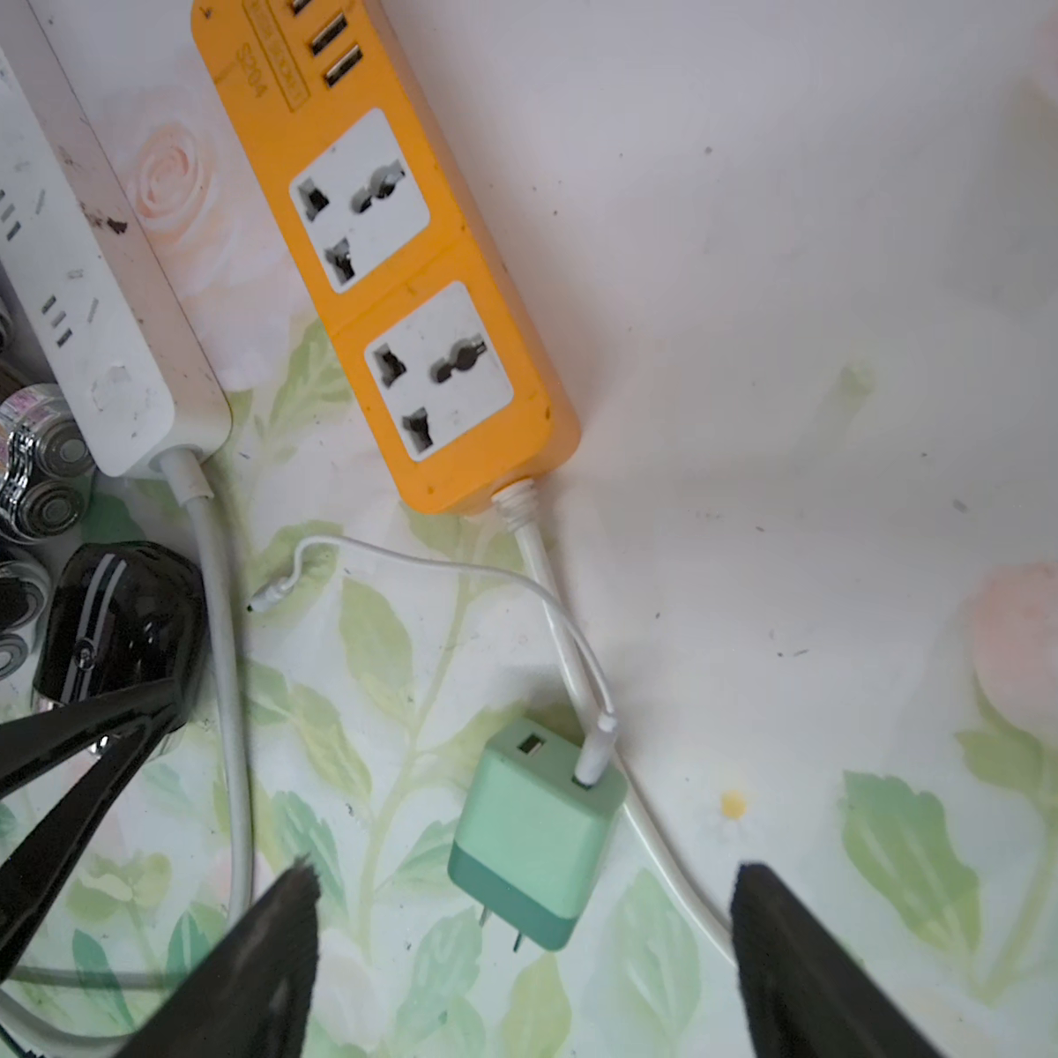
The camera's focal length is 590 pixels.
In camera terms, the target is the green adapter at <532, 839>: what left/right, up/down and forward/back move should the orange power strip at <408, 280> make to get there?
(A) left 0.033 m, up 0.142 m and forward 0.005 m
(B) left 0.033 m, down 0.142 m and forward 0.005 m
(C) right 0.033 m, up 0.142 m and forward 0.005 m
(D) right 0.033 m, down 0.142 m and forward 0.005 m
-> (D)
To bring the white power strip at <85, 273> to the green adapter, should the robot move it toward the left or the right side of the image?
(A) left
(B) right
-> (B)
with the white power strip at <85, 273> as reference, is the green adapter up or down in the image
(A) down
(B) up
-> (A)
